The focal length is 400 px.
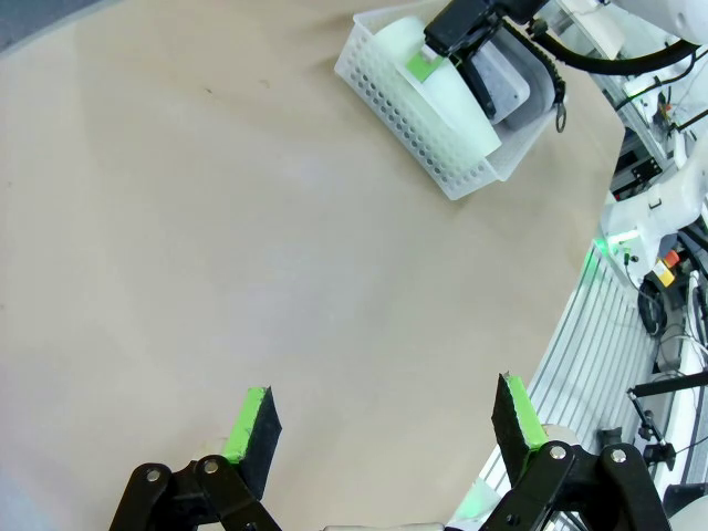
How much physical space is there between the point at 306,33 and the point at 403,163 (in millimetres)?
188

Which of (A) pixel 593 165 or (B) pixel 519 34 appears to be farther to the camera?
(A) pixel 593 165

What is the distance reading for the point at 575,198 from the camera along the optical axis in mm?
547

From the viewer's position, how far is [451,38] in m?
0.29

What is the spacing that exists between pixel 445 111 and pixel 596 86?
0.73m

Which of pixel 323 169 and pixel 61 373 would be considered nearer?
pixel 61 373

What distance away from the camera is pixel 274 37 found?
0.38 meters

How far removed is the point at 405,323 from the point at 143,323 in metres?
0.21

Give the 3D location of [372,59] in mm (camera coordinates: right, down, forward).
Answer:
(17, -204, 350)

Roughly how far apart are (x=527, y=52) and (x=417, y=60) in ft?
0.69

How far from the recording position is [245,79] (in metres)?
0.34

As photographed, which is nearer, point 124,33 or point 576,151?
point 124,33

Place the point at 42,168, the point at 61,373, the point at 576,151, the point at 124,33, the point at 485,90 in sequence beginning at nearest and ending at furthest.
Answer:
the point at 61,373 → the point at 42,168 → the point at 124,33 → the point at 485,90 → the point at 576,151

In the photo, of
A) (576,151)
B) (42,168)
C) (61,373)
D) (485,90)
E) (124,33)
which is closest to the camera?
(61,373)

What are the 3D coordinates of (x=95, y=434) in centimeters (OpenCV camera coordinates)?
(-17.3, 10.9, 21.5)

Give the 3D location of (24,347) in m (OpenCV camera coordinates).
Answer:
(-0.226, 0.052, 0.206)

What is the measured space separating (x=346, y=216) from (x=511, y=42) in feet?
1.09

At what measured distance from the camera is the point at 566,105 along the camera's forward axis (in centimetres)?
64.7

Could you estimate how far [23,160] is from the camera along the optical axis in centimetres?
23.2

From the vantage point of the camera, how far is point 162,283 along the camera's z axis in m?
0.27

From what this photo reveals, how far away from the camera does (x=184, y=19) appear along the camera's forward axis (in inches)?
13.08

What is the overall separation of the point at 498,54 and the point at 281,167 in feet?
1.03

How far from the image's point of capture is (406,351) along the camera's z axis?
1.115 ft
